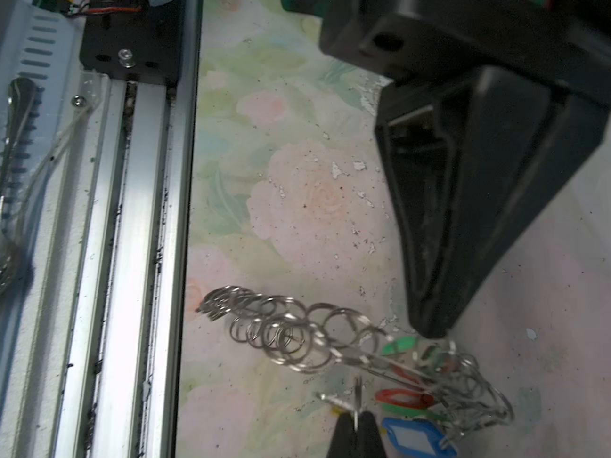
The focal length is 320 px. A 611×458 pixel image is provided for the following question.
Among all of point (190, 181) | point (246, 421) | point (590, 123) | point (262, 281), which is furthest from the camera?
point (190, 181)

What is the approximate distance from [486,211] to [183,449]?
0.237 metres

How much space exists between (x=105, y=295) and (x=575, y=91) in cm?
27.9

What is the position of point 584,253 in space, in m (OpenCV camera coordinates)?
(0.308, 0.024, 0.309)

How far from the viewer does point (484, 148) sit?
72 millimetres

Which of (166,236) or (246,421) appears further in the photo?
(166,236)

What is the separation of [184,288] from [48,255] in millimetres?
88

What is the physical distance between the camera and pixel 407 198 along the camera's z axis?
11.1 cm

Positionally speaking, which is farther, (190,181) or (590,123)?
(190,181)

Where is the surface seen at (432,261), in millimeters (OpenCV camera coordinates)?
(41, 10, 96)

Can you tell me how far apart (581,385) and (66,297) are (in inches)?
17.08

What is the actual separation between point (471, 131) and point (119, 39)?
0.321 metres

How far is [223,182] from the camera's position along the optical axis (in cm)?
28.2

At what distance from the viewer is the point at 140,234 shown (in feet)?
0.859

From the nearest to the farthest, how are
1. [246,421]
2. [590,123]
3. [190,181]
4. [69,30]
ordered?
1. [590,123]
2. [246,421]
3. [190,181]
4. [69,30]

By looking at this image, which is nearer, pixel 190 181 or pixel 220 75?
pixel 190 181

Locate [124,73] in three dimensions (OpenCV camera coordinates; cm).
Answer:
(-14.5, -11.9, 29.4)

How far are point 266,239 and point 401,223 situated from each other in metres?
0.170

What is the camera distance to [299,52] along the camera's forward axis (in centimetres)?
33.7

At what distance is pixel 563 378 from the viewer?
262 millimetres

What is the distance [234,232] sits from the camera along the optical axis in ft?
0.885

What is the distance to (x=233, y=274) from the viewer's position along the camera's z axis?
259 mm

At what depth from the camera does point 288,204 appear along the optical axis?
28.3cm
